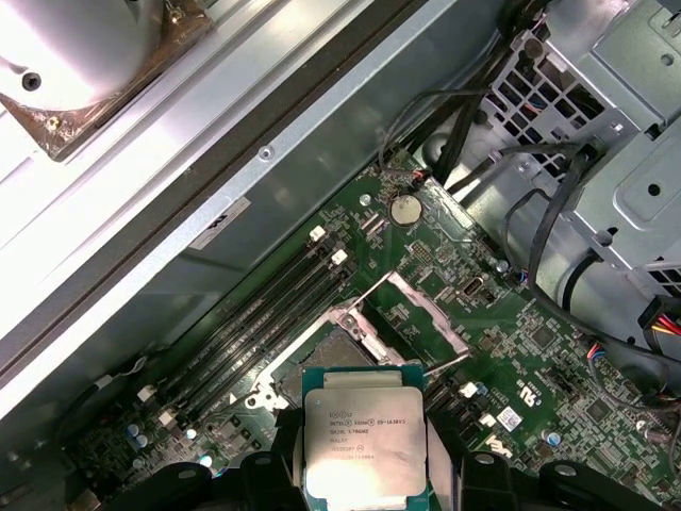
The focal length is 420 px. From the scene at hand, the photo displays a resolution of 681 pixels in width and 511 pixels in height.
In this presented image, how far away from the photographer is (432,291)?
0.915 feet

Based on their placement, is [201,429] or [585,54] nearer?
[585,54]

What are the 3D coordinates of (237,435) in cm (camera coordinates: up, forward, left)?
(-11.2, 26.9, 6.6)

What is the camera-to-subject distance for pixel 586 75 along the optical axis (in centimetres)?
20.7

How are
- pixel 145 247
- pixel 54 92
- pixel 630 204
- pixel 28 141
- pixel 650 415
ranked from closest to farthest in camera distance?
pixel 145 247, pixel 630 204, pixel 650 415, pixel 54 92, pixel 28 141

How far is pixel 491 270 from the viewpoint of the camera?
0.279 metres

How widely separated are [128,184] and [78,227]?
4.8 cm

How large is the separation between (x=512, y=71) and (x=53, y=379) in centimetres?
28.5

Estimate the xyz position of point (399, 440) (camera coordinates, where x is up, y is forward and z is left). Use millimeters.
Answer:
(-62, 144, -20)

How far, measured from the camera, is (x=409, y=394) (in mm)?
147

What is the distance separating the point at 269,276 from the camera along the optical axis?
0.907 feet

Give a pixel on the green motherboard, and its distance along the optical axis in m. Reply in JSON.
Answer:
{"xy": [511, 351], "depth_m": 0.275}

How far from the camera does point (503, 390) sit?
0.896 feet

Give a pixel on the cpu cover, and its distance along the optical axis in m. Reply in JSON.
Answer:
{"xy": [426, 307], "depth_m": 0.276}

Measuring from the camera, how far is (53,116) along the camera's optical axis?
1.008ft

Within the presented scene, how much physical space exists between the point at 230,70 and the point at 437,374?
10.45 inches

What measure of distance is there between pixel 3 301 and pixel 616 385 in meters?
0.431

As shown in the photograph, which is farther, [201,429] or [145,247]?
[201,429]

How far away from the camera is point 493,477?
0.098 metres
